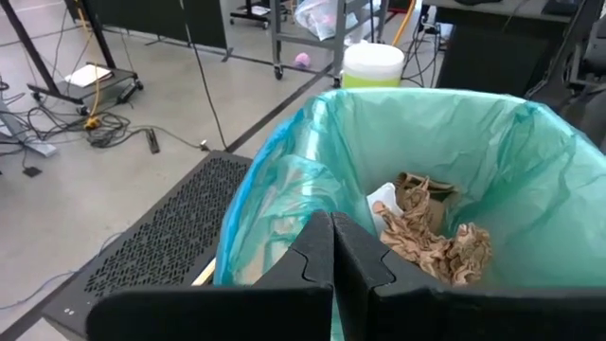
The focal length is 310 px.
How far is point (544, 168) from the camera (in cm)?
22.4
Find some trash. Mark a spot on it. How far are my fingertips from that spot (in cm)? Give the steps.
Where the fingertips would meet: pixel (334, 227), depth: about 11.0 cm
Trash: pixel (453, 259), depth: about 23.8 cm
Forward = object depth - fingertip depth = 23.8 - 11.0 = 12.8 cm
Right of the fingertips: about 10.5 cm
Down from the fingertips: about 4.8 cm
Straight-line distance = sqrt(forward^2 + right^2 + down^2) = sqrt(12.8^2 + 10.5^2 + 4.8^2) = 17.2 cm
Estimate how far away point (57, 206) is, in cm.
161.6
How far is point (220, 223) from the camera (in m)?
0.778
